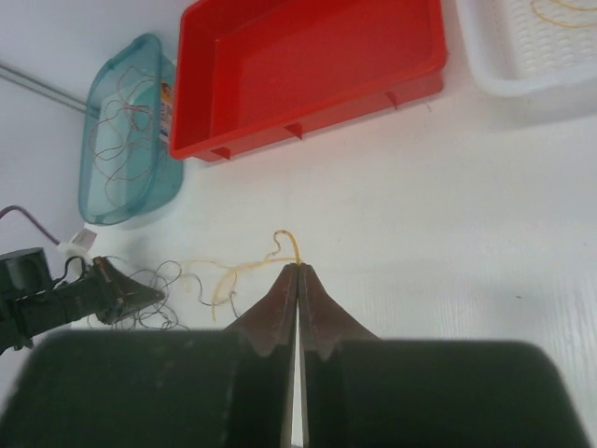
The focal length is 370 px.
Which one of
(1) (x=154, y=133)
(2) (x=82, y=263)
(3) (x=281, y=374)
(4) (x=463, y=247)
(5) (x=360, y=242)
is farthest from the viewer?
(1) (x=154, y=133)

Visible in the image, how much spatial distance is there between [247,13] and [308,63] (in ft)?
0.577

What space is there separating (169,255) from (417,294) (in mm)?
457

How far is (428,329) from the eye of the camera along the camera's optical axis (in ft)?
1.341

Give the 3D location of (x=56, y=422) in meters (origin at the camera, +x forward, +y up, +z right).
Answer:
(0.028, -0.015, -0.019)

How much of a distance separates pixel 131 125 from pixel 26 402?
35.18 inches

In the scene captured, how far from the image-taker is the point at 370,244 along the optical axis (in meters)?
0.466

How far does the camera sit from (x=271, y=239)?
55.3cm

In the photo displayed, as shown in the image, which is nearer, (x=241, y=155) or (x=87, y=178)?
(x=241, y=155)

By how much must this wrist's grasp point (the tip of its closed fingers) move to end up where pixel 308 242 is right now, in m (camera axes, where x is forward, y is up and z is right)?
(0.368, -0.004, 0.016)

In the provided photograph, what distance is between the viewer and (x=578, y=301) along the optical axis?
0.341 meters

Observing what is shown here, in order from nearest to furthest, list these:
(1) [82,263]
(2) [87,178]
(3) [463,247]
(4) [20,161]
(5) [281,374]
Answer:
1. (5) [281,374]
2. (3) [463,247]
3. (1) [82,263]
4. (2) [87,178]
5. (4) [20,161]

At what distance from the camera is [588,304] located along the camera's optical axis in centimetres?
33.7

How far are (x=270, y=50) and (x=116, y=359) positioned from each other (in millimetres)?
667

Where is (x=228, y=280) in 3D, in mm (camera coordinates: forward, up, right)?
(585, -86, -113)

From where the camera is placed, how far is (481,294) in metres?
0.387

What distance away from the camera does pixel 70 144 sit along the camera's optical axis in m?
0.928

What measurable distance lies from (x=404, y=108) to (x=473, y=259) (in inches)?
8.41

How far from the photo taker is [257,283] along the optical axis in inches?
21.76

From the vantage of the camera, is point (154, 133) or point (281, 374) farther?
point (154, 133)

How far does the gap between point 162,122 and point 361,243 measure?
0.425 m

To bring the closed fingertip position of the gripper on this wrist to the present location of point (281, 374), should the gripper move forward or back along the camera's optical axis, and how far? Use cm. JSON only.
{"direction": "back", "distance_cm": 10.3}

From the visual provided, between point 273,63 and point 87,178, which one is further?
point 87,178

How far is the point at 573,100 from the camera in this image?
1.222ft

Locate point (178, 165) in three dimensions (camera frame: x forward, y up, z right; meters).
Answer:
(0.676, 0.115, -0.222)

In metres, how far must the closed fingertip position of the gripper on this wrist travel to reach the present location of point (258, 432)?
0.104

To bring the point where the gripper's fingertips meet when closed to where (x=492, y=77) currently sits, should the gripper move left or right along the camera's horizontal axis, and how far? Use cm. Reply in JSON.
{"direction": "right", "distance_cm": 17.3}
